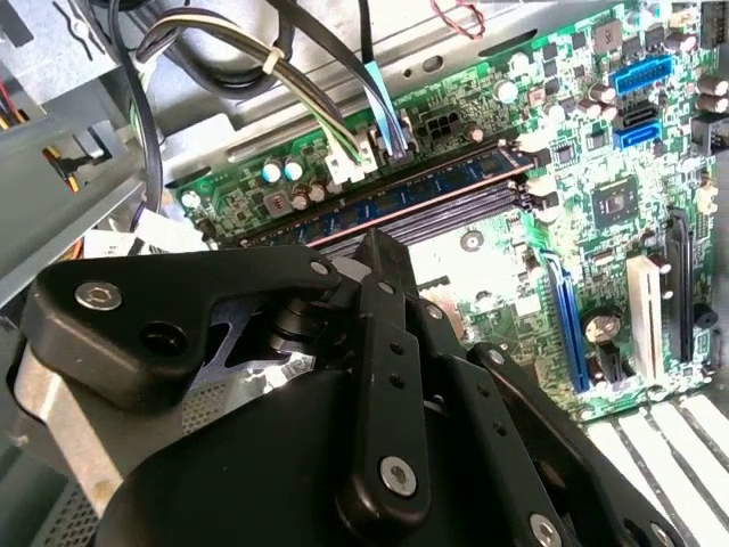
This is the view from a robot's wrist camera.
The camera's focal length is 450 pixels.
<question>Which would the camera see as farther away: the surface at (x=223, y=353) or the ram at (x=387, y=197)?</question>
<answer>the ram at (x=387, y=197)</answer>
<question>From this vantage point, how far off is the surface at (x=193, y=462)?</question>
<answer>5.8 centimeters</answer>
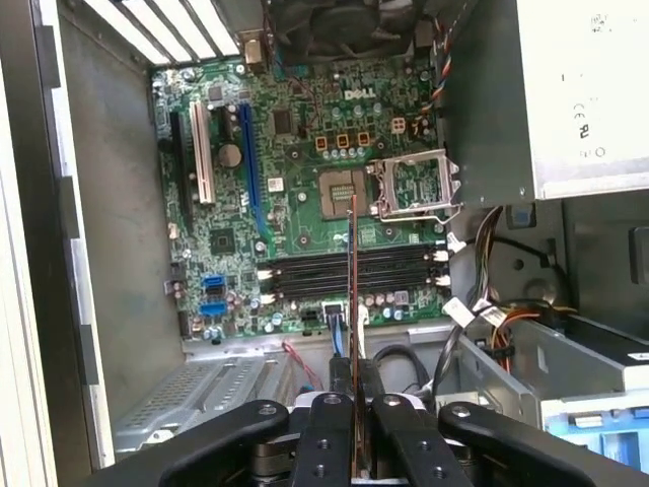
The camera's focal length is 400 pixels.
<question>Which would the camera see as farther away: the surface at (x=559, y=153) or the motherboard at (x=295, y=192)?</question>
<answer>the motherboard at (x=295, y=192)</answer>
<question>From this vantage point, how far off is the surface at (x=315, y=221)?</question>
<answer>35.3 centimeters</answer>
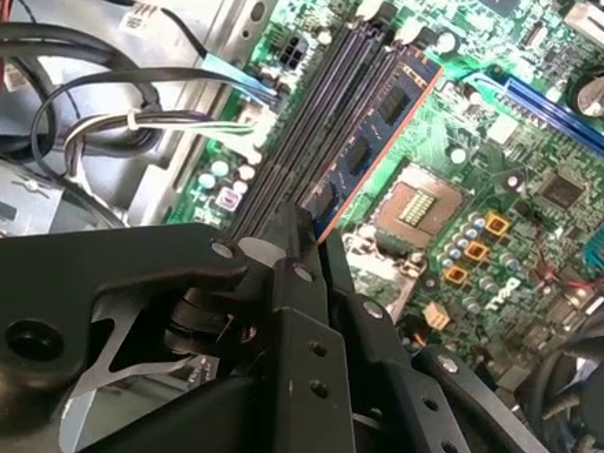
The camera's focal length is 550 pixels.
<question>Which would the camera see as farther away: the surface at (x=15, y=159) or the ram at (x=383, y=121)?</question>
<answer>the surface at (x=15, y=159)</answer>
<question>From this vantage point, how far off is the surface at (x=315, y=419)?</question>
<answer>7.3 centimeters</answer>
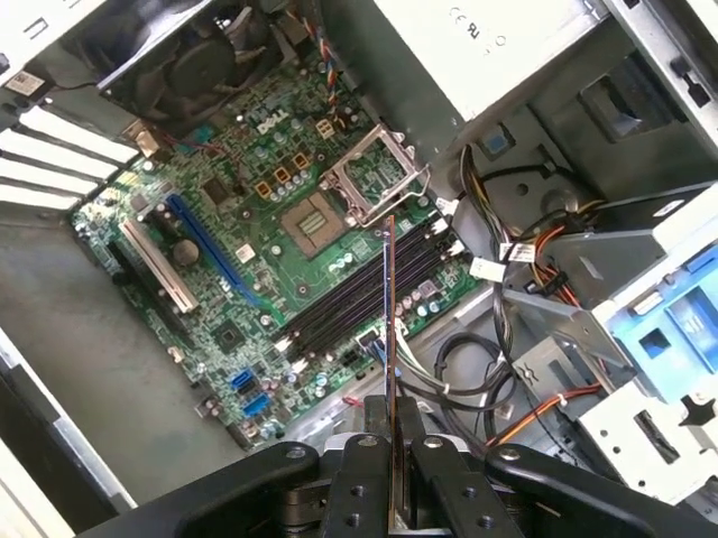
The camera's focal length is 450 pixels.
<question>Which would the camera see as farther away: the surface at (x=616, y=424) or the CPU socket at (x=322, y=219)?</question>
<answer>the CPU socket at (x=322, y=219)</answer>
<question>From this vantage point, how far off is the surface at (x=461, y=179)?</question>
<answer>34.1 centimeters</answer>
